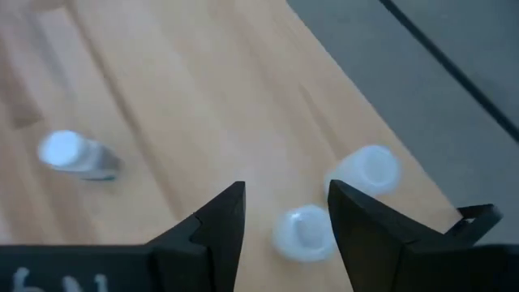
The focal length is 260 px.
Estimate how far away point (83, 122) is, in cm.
37.3
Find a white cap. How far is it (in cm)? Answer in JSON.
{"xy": [62, 149], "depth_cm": 27.5}
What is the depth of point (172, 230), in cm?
6.5
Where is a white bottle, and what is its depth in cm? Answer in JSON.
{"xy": [368, 169], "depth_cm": 17.0}
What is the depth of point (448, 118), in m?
1.36
